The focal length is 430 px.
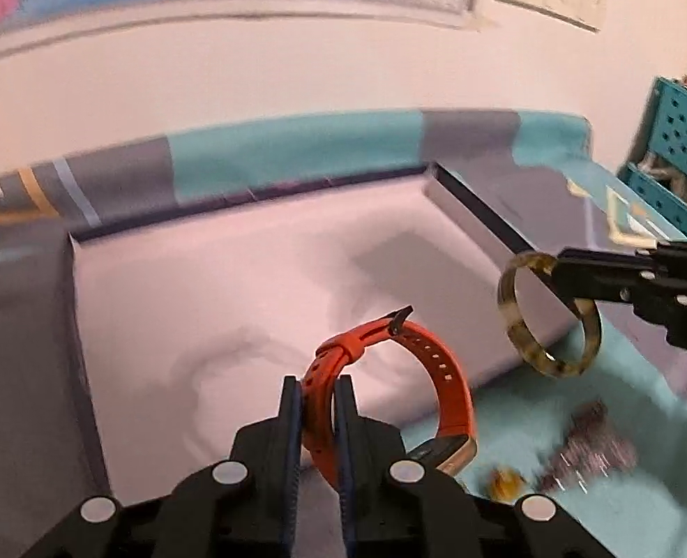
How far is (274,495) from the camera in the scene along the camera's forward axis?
0.234 feet

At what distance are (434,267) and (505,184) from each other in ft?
0.582

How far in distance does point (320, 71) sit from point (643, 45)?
0.669 meters

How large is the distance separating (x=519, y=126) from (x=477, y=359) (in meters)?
0.384

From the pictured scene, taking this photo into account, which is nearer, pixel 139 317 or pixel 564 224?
pixel 139 317

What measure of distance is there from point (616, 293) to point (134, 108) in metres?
0.338

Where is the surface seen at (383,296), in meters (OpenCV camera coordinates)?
(0.026, 0.011, 0.277)

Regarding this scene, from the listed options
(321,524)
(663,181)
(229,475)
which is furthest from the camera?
(663,181)

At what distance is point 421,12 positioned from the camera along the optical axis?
0.354 meters

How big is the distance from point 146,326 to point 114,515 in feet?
0.613

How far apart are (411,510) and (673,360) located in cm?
33.5

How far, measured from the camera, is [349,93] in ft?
1.237

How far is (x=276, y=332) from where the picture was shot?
9.54 inches

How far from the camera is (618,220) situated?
0.422m

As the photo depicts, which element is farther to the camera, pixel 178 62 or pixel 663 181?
pixel 663 181

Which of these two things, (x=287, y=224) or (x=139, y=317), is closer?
(x=139, y=317)

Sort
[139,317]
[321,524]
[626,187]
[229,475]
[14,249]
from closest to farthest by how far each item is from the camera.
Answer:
1. [229,475]
2. [321,524]
3. [139,317]
4. [14,249]
5. [626,187]

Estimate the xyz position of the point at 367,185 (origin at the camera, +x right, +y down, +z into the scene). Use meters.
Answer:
(0.020, -0.075, 0.339)

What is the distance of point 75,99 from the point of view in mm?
254

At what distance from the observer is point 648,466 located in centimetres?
20.4

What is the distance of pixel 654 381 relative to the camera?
0.842 ft

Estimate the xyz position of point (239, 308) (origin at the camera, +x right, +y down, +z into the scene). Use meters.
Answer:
(-0.062, 0.018, 0.250)

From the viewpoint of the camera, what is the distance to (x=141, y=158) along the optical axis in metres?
0.299
